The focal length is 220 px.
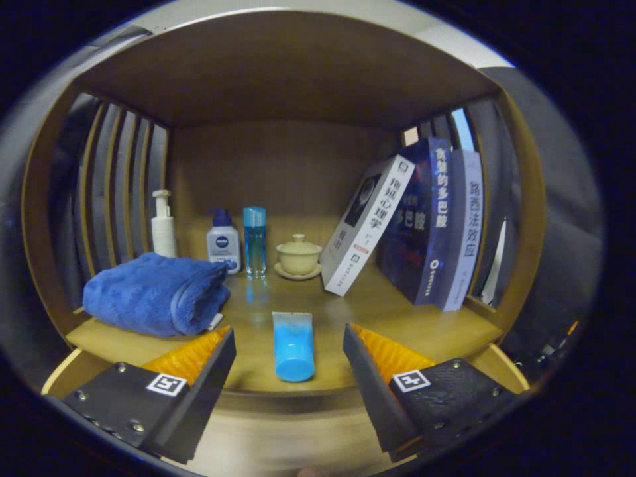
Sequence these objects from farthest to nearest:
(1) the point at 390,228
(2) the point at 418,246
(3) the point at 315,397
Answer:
(1) the point at 390,228 → (2) the point at 418,246 → (3) the point at 315,397

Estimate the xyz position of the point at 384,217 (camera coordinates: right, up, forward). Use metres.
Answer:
(0.094, 0.034, 0.294)

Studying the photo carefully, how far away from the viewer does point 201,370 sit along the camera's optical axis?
7.5 centimetres

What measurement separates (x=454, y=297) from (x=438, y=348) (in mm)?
105

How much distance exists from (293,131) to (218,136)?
0.534ft

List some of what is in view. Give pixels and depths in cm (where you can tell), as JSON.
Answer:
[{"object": "squat white bottle", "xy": [223, 241], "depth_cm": 36.1}, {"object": "tall clear blue bottle", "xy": [255, 241]}, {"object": "cream ceramic lidded cup", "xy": [297, 254], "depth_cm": 34.8}, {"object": "blue tube", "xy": [293, 346], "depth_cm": 14.4}, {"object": "slim white pump bottle", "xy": [163, 224], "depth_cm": 31.4}, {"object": "wooden worktop", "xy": [391, 311], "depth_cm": 26.6}]

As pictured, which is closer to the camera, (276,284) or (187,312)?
(187,312)

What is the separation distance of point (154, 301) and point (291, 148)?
404mm

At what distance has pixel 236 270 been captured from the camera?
1.238ft

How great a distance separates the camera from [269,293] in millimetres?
308

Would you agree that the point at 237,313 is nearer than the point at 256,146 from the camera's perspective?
Yes

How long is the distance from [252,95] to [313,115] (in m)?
0.15

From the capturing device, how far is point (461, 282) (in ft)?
0.81

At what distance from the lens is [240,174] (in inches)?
16.30

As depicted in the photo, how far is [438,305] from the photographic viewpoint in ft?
0.87

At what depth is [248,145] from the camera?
403 mm

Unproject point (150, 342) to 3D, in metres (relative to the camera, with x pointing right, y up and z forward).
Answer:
(-0.168, -0.123, 0.148)

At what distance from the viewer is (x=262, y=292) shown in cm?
31.1
